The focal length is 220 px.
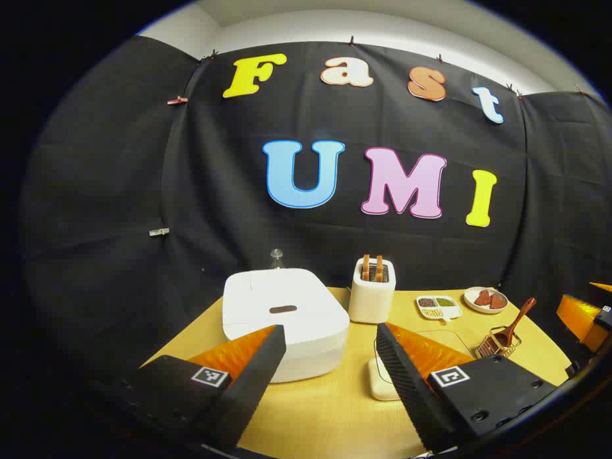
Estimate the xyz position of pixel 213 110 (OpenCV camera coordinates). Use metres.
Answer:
(-0.449, -0.625, 0.769)

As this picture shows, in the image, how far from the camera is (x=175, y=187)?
2.679ft

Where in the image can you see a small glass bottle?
(277, 258)

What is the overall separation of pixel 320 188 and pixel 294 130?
0.298 meters

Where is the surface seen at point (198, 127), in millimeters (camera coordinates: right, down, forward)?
(-506, -523, 769)

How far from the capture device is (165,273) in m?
0.836

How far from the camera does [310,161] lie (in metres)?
0.790

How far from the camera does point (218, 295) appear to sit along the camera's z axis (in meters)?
0.956

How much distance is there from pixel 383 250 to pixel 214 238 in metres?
0.735

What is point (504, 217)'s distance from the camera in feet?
2.069

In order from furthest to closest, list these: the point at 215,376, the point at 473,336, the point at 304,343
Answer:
1. the point at 473,336
2. the point at 304,343
3. the point at 215,376

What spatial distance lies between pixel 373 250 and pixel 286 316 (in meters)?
0.577

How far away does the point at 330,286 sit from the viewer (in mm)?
880

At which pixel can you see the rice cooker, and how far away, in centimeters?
[285,320], 33.7 centimeters

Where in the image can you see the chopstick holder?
(498, 345)

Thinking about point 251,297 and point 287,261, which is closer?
point 251,297

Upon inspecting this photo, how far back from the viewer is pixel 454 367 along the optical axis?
0.058 metres

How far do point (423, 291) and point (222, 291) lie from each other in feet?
3.024

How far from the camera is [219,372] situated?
70 mm

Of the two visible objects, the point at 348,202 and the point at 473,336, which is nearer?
the point at 473,336
